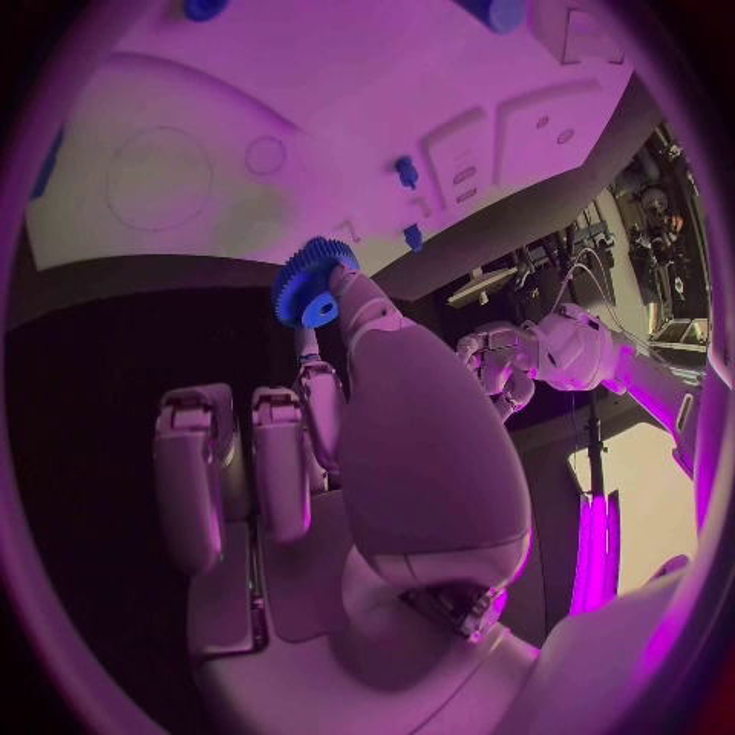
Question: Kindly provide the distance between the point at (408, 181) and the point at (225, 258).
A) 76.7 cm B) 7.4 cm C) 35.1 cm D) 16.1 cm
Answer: D

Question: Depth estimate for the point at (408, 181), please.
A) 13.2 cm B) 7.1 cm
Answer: A

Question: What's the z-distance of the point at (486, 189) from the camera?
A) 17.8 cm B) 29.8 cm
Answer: A

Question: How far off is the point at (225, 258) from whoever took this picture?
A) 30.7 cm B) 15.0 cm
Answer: B

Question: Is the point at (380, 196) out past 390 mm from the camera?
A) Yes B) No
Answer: B

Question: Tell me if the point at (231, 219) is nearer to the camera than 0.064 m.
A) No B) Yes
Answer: A

